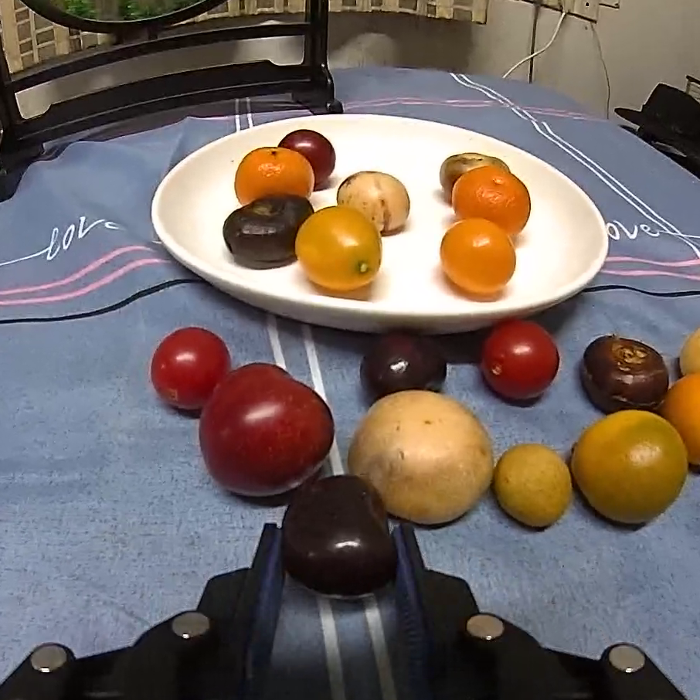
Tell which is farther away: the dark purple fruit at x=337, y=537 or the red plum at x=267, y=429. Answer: The red plum.
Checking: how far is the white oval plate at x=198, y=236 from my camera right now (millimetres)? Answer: 234 mm.
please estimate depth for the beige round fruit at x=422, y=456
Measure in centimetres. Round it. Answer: 13 cm.
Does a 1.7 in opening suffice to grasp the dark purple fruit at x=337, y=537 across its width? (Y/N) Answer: Y.
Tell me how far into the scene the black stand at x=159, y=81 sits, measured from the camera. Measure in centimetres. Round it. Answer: 38 cm.
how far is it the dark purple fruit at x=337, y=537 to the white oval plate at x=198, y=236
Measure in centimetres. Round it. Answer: 19 cm.
